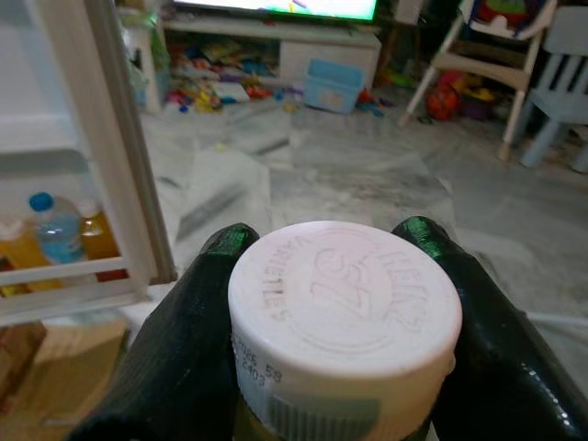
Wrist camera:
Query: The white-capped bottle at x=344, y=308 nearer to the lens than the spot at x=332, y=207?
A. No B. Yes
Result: B
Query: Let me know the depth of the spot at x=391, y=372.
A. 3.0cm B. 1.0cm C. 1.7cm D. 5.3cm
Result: D
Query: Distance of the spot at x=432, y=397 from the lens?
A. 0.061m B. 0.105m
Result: A
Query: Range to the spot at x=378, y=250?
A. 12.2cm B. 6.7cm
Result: B
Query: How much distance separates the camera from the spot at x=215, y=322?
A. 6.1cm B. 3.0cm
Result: A
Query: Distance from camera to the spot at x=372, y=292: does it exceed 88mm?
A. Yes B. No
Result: B
